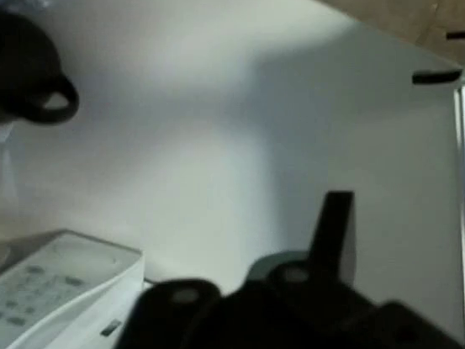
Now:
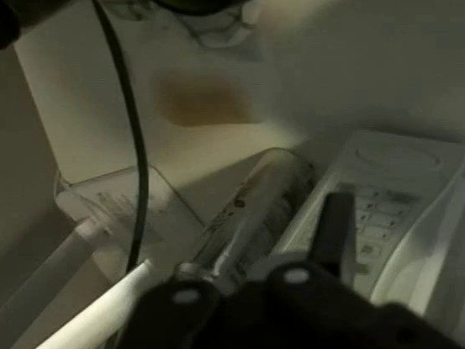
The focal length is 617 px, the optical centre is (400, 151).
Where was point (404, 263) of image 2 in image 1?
[50, 325]
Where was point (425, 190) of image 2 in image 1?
[93, 279]
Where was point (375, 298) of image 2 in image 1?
[20, 339]
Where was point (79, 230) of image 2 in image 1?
out of view
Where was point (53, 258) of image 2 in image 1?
out of view
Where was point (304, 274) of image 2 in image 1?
on the gripper
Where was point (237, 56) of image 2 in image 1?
out of view
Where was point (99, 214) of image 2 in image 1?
out of view
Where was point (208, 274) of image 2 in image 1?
out of view
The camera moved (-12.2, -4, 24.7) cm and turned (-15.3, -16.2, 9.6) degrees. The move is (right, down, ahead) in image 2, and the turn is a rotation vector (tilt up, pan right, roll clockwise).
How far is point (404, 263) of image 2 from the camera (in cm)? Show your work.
Match in image 1: (50, 325)
Lens distortion: small
With the camera's turn undone = (50, 325) rotated by (15.3, 16.2, -9.6) degrees = (279, 181)
Parallax in x = 279 - 404 = -125 px
Pixels from centre = 279 - 400 = -121 px
Depth = (focal length * move right - pixels from centre * move ahead) / parallax = (617 * (-12.2) - (-121) * 24.7) / (-125) = (-7527.4 - (-2988.7)) / (-125) = -4538.7 / (-125) = 36.3 cm
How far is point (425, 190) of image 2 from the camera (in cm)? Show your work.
Match in image 1: (93, 279)
Lens distortion: small
With the camera's turn undone = (93, 279) rotated by (15.3, 16.2, -9.6) degrees = (302, 138)
Parallax in x = 302 - 425 = -123 px
Pixels from centre = 302 - 400 = -98 px
Depth = (focal length * move right - pixels from centre * move ahead) / parallax = (617 * (-12.2) - (-98) * 24.7) / (-123) = (-7527.4 - (-2420.6)) / (-123) = -5106.8 / (-123) = 41.5 cm
